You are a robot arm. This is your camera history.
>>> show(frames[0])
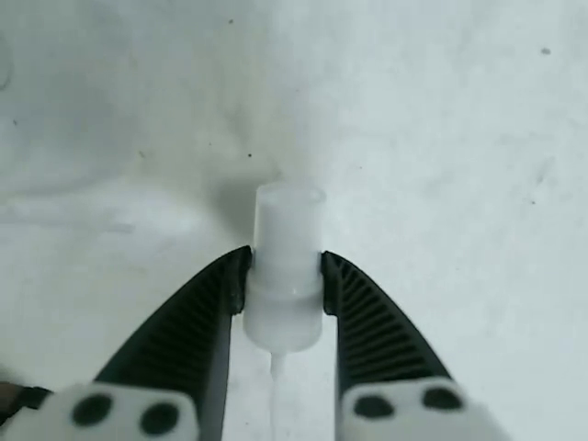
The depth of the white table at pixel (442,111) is 12.0 cm.
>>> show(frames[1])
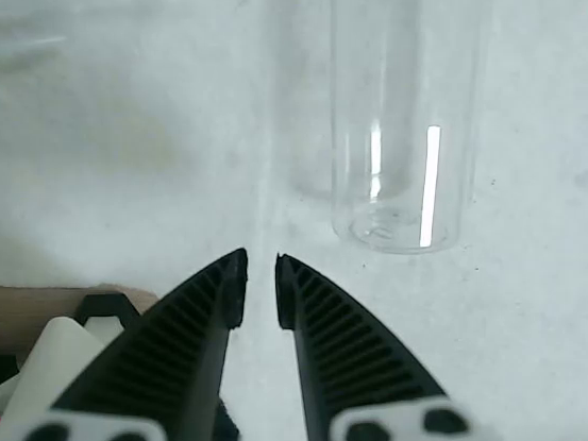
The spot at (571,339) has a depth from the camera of 20.6 cm.
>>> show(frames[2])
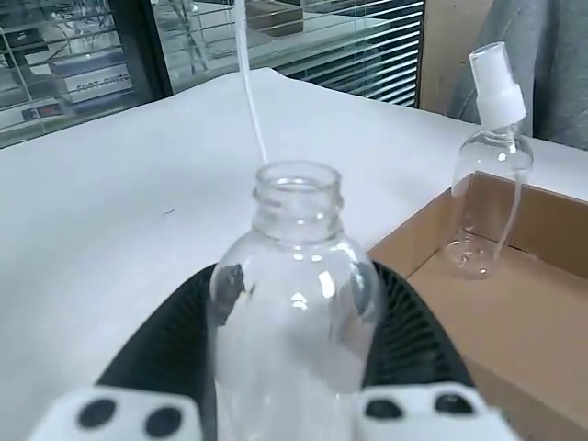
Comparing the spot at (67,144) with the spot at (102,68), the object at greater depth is the spot at (102,68).
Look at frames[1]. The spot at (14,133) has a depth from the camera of 14.8 cm.
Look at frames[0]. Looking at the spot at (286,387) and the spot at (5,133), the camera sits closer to the spot at (5,133).
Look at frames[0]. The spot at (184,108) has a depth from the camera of 12.1 cm.
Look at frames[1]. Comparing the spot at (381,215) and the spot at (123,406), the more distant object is the spot at (381,215).
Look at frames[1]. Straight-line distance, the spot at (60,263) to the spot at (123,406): 10.0 cm.
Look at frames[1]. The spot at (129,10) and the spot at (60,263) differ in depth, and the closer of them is the spot at (129,10).
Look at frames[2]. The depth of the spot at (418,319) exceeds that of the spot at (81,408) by 2.9 cm.
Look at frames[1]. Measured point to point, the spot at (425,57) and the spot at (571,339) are 13.9 cm apart.
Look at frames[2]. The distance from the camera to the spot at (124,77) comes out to 65.5 cm.
